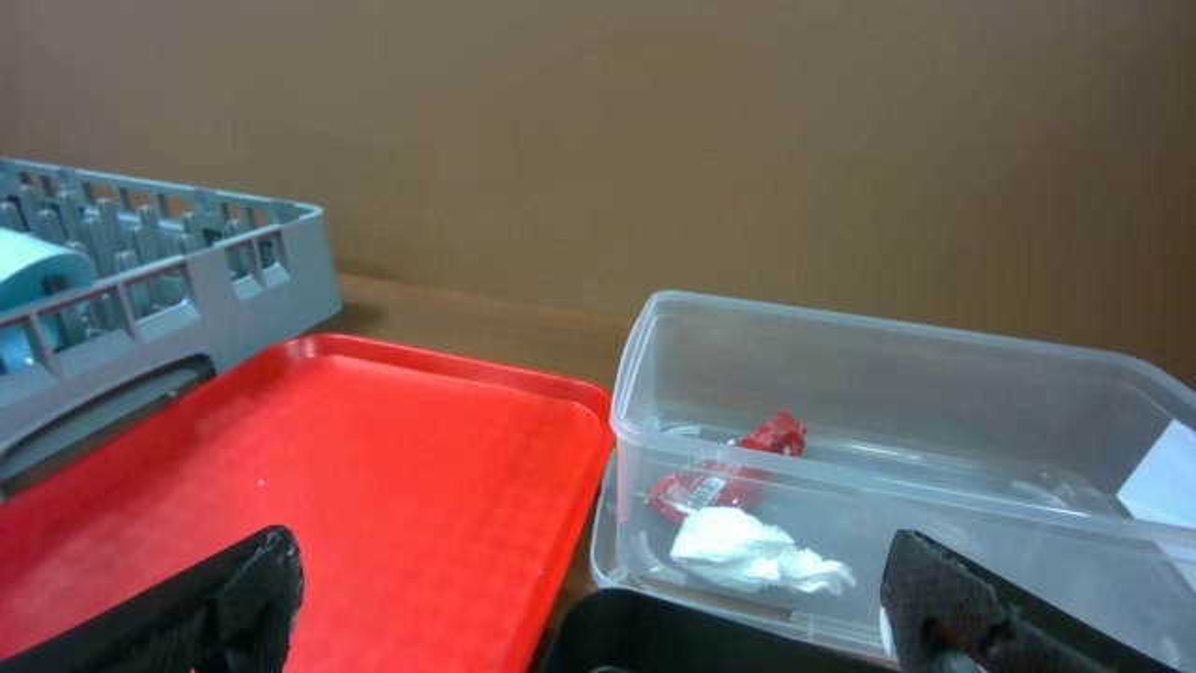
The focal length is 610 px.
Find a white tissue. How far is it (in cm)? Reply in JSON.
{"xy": [733, 550], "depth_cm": 29.5}
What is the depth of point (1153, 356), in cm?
53.7
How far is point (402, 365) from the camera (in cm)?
50.6
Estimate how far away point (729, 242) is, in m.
0.59
